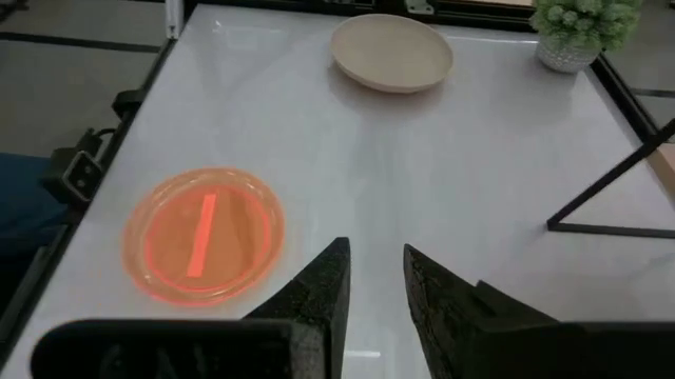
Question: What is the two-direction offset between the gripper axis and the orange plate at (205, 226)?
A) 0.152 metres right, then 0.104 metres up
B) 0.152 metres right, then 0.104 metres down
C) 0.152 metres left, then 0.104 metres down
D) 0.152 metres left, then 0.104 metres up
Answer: C

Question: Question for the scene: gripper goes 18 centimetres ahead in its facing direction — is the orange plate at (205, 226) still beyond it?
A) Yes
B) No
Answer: A

